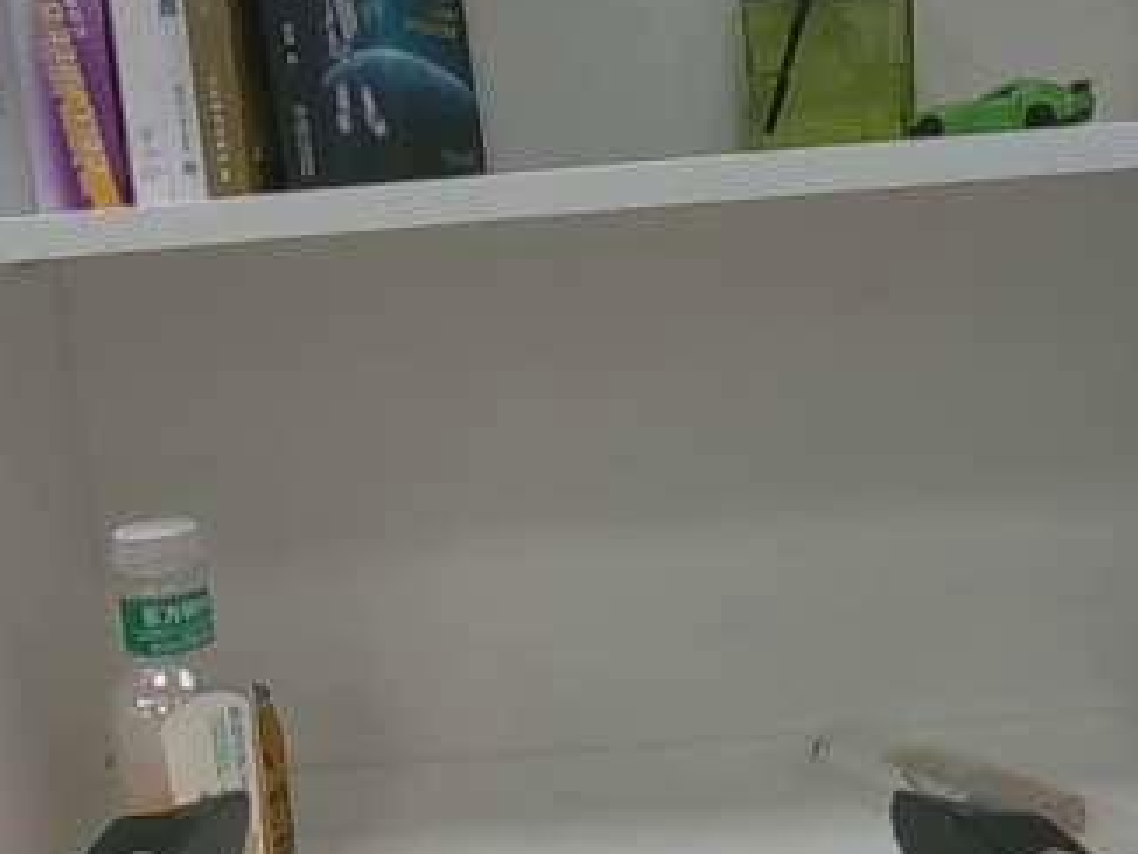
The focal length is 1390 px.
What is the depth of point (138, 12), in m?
0.602
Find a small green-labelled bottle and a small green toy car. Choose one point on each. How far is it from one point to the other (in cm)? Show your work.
Small green-labelled bottle: at (828, 36), depth ~ 73.3 cm
Small green toy car: at (1013, 106), depth ~ 57.7 cm
Offset across the image ~ 9.2 cm
Depth offset = 73.3 - 57.7 = 15.6 cm
Total distance = sqrt(offset across the image**2 + depth offset**2) = sqrt(9.2**2 + 15.6**2) = 18.1 cm
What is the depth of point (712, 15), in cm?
77.2
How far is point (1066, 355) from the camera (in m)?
0.805
